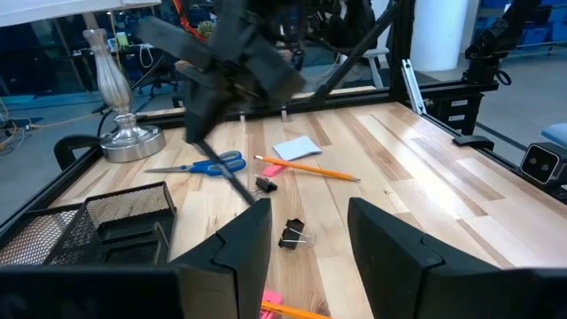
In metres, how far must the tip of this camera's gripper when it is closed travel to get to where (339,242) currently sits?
0.243

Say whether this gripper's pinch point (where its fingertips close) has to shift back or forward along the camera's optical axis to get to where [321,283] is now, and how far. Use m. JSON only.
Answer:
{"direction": "forward", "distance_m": 0.176}

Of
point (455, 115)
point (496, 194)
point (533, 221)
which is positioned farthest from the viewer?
point (455, 115)

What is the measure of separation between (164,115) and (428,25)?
412.4 centimetres

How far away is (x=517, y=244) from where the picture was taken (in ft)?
1.009

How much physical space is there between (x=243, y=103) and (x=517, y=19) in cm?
72.3

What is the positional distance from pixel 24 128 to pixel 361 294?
4635 mm

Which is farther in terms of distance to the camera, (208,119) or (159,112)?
(159,112)

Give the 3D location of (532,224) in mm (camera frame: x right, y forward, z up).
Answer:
(289, 332, -72)

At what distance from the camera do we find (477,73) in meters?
0.763

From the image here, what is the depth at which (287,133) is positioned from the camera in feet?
2.095

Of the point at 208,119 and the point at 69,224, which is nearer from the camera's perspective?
the point at 69,224

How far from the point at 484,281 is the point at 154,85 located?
450.1cm

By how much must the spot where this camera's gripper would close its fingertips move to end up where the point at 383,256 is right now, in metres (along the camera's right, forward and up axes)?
(0.016, -0.035, -0.006)

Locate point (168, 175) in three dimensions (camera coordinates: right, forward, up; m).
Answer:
(-0.211, 0.519, -0.022)

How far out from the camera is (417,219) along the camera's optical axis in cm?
35.6

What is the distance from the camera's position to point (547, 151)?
368 millimetres

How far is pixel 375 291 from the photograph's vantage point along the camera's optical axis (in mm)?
81

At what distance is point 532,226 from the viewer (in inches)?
12.95

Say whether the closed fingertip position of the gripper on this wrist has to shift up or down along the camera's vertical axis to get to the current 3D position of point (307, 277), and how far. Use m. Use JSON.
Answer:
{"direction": "down", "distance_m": 0.099}

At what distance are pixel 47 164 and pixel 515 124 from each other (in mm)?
4370

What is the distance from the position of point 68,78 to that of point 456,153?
195.17 inches

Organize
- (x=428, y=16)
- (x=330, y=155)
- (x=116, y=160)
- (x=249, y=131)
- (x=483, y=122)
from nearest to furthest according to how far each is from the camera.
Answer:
(x=330, y=155) < (x=116, y=160) < (x=249, y=131) < (x=483, y=122) < (x=428, y=16)

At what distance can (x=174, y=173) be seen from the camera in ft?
1.708

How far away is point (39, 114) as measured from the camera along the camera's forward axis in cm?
396.3

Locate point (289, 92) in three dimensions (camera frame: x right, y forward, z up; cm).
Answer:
(0.4, 28.9, 7.0)

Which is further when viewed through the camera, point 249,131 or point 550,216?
point 249,131
